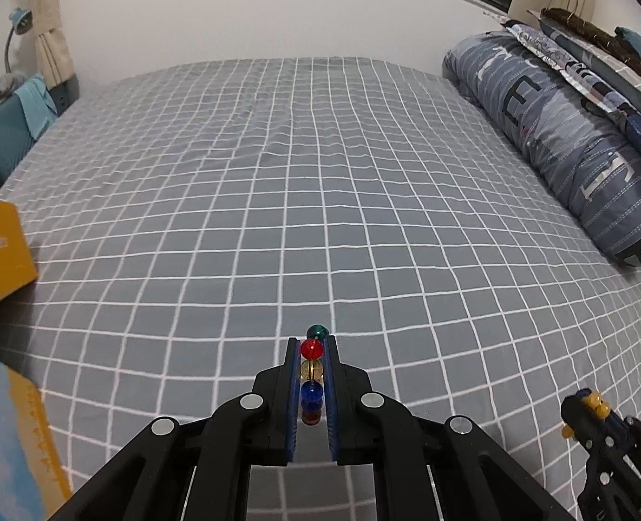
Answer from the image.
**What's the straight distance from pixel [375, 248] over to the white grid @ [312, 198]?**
approx. 11.6 cm

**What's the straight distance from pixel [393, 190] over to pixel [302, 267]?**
approx. 21.5 cm

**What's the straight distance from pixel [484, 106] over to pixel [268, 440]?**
approx. 99.7 cm

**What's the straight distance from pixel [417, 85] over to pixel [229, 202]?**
approx. 74.9 cm

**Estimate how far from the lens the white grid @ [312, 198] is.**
approx. 38.6 cm

